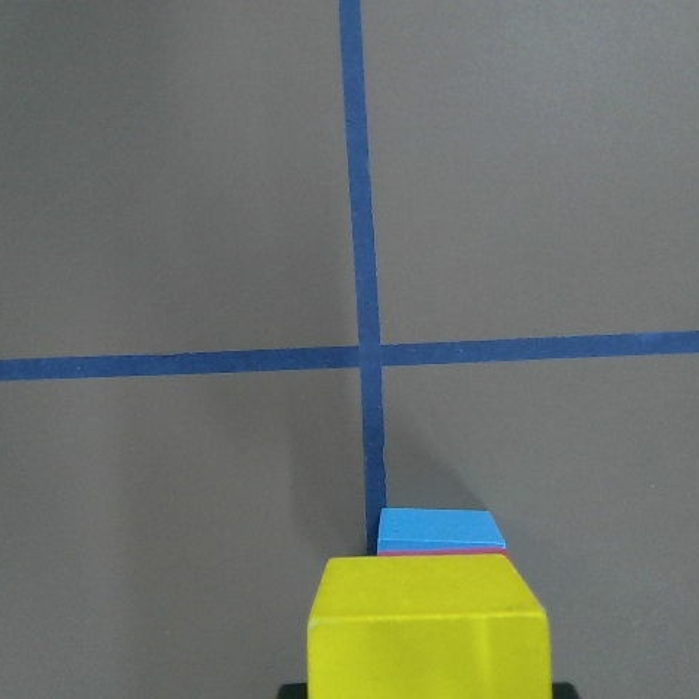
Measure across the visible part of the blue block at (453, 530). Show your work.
Physical size ~ 5.1 cm
Edges: (379, 530), (500, 530)
Size in the image = 500 - 379 = 121 px
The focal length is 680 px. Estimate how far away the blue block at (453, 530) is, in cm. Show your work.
Distance from the camera = focal length * physical size / size in the image = 680 * 5.1 / 121 = 28.7 cm
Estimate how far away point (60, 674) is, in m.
0.321
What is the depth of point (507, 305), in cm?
31.0
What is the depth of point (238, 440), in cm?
31.6
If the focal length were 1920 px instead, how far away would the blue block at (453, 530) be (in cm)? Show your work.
Distance from the camera = focal length * physical size / size in the image = 1920 * 5.1 / 121 = 80.9 cm
